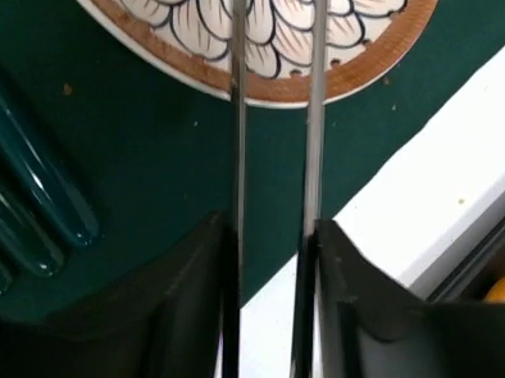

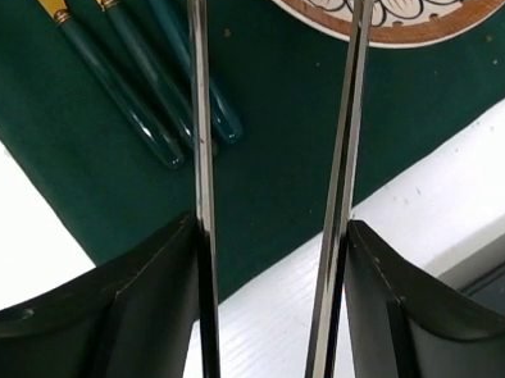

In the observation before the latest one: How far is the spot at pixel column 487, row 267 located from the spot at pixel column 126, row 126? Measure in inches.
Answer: Approximately 10.5 inches.
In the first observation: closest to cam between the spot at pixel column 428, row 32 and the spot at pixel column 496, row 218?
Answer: It's the spot at pixel column 428, row 32.
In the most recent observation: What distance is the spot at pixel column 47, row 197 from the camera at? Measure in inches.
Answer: The spot at pixel column 47, row 197 sits about 9.1 inches away.
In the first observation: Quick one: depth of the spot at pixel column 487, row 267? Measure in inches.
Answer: About 13.3 inches from the camera.
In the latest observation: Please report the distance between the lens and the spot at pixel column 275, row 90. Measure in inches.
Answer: Around 10.0 inches.
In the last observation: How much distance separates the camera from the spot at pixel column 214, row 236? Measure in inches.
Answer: 10.1 inches, roughly.
